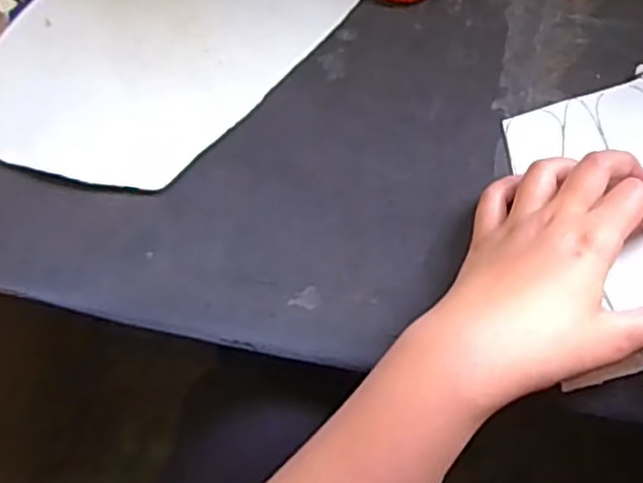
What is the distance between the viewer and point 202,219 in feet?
1.296

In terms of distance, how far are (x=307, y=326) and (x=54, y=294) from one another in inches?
4.80

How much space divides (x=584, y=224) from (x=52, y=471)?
724mm

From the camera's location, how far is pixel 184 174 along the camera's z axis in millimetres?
400

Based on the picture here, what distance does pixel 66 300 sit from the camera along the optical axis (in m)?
0.383

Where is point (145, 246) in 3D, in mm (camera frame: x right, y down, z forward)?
(-86, -1, 393)

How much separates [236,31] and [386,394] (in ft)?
0.794

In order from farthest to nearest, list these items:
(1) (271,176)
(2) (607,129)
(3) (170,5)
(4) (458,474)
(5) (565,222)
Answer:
(4) (458,474) → (3) (170,5) → (1) (271,176) → (2) (607,129) → (5) (565,222)

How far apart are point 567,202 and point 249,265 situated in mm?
169

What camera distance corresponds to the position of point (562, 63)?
373 mm

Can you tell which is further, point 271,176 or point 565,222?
point 271,176

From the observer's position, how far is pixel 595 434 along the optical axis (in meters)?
0.738

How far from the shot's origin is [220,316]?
1.223ft

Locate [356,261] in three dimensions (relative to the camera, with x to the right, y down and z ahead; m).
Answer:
(0.021, 0.009, 0.378)

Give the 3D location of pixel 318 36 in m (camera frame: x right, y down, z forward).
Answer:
(-0.002, -0.127, 0.415)

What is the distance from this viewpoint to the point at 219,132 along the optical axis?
1.330ft

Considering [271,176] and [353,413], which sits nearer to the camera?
[353,413]

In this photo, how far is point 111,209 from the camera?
0.402 meters

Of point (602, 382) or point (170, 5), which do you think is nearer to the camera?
point (602, 382)

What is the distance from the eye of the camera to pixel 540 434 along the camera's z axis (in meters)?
0.757

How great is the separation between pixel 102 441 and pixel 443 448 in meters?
0.679

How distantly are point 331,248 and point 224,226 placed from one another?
0.191 feet

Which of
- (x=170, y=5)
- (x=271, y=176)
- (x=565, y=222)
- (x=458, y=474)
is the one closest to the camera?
(x=565, y=222)
